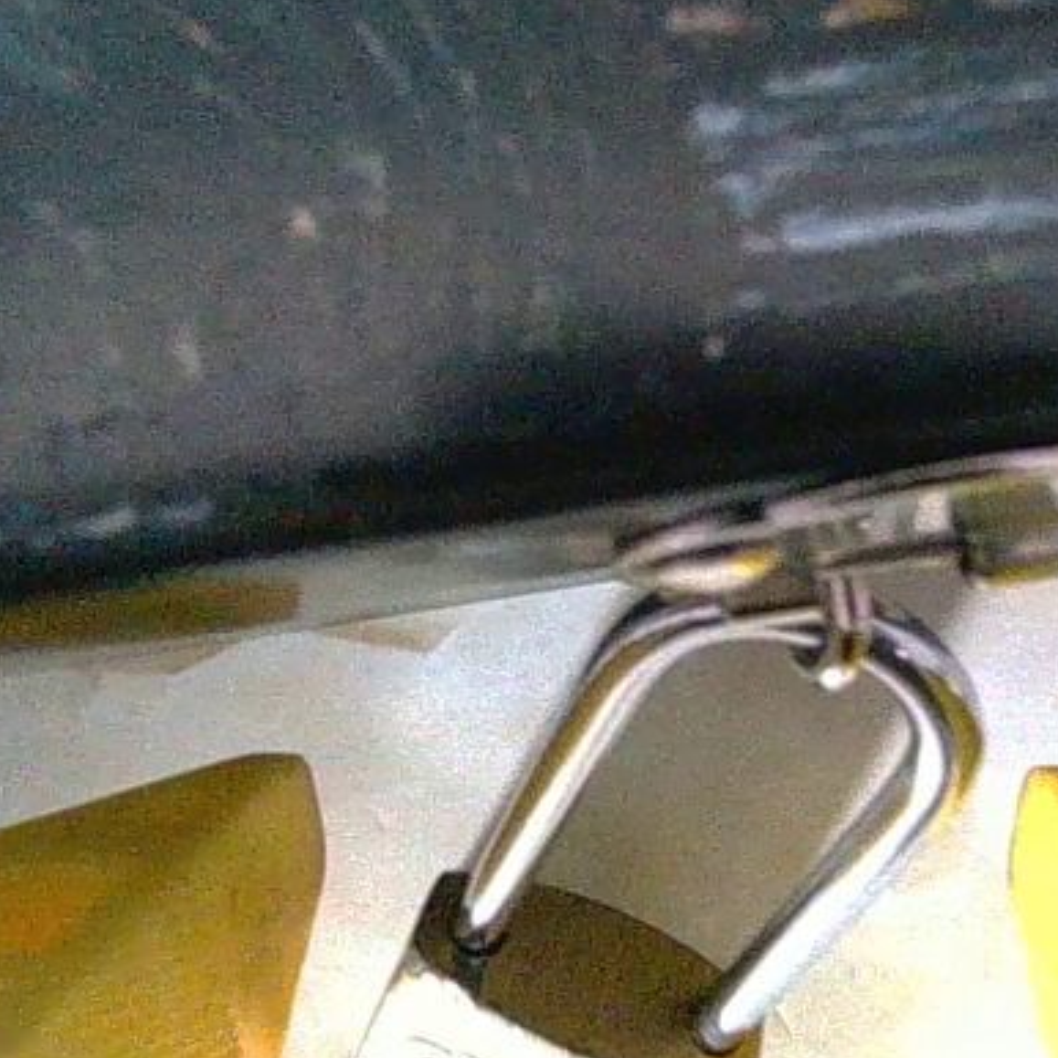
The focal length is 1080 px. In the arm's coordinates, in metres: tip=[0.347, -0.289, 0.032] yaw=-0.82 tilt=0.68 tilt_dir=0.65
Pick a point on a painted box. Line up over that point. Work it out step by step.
Painted box: pixel (623, 168)
Where the gripper would land: (653, 792)
Offset right in the picture ≈ -0.007 m
Offset up in the picture ≈ 0.028 m
Picture right, in the arm's axes = (cos(yaw), sin(yaw)) = (cos(-0.82), sin(-0.82)) = (0.682, -0.731)
Picture up, in the arm's axes = (-sin(yaw), cos(yaw)) = (0.731, 0.682)
Move = offset right * picture right + offset up * picture up = -0.007 * (0.682, -0.731) + 0.028 * (0.731, 0.682) = (0.016, 0.024) m
Target = tip + move = (0.347, -0.289) + (0.016, 0.024) = (0.363, -0.265) m
Length of the move = sqrt(0.016^2 + 0.024^2) = 0.029 m
Lined up before moving (within 0.02 m)? 0.029 >= 0.02, so no
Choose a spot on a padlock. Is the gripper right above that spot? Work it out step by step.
Padlock: pixel (582, 990)
Where the gripper would land: (653, 792)
Offset right in the picture ≈ -0.006 m
Offset up in the picture ≈ -0.017 m
Picture right, in the arm's axes = (cos(yaw), sin(yaw)) = (cos(-0.82), sin(-0.82)) = (0.682, -0.731)
Picture up, in the arm's axes = (-sin(yaw), cos(yaw)) = (0.731, 0.682)
Move = offset right * picture right + offset up * picture up = -0.006 * (0.682, -0.731) + (-0.017) * (0.731, 0.682) = (-0.017, -0.007) m
Target = tip + move = (0.347, -0.289) + (-0.017, -0.007) = (0.330, -0.296) m
Length of the move = sqrt((-0.017)^2 + (-0.007)^2) = 0.018 m
Lined up (within 0.02 m)? 0.018 < 0.02, so yes
